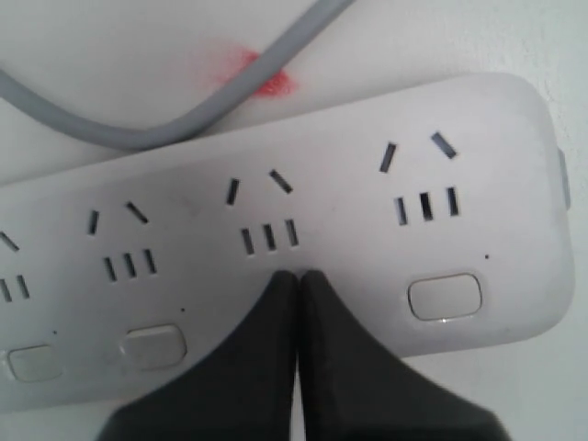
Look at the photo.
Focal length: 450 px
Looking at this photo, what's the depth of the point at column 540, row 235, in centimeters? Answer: 10.7 centimeters
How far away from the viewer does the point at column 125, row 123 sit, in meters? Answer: 0.132 meters
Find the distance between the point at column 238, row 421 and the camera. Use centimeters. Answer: 5.3 centimeters
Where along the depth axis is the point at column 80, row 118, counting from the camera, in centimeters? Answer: 13.0 centimeters
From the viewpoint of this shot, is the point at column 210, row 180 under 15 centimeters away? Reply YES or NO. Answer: YES
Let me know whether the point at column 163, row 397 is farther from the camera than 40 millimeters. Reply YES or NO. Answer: YES
